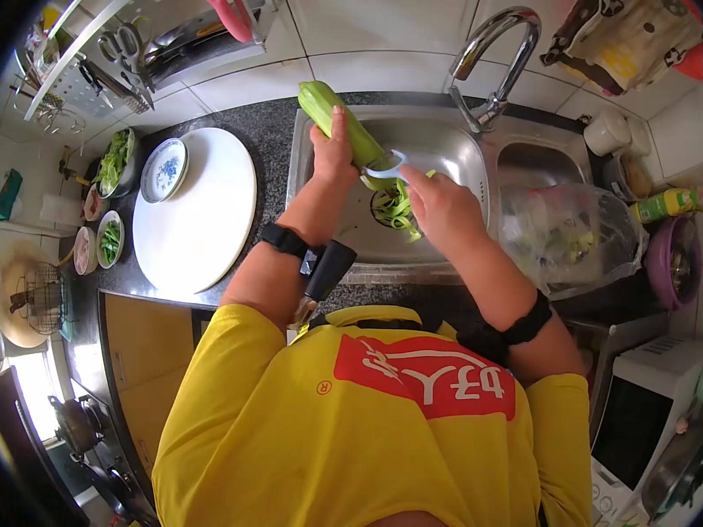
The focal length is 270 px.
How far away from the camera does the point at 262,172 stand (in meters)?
0.56

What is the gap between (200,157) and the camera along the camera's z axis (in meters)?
0.56

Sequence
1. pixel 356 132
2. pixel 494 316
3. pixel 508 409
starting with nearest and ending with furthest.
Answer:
1. pixel 508 409
2. pixel 494 316
3. pixel 356 132

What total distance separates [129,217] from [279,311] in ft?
2.22

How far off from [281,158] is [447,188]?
1.337ft

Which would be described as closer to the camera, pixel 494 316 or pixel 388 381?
pixel 388 381

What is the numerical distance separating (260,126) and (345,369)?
0.58 meters

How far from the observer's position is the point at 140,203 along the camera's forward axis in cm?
57.9

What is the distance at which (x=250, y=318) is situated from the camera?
26.4 cm

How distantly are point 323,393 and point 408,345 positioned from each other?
12.7cm

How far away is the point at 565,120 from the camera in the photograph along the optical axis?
0.50m

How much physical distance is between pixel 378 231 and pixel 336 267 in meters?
0.38

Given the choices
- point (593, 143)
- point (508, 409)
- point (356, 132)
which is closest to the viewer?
point (508, 409)

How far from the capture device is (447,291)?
494mm

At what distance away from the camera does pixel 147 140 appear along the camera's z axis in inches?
23.68

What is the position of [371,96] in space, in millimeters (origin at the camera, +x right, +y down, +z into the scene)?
(40, -383, 534)

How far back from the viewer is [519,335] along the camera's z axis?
24.7cm

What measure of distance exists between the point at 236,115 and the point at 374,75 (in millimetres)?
363

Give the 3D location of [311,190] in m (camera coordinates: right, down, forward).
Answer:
(-0.050, -0.088, 0.318)

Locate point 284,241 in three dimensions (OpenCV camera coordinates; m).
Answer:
(-0.077, -0.025, 0.304)

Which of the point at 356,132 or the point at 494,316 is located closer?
the point at 494,316

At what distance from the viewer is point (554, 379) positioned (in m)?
0.21

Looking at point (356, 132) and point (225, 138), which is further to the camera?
point (225, 138)
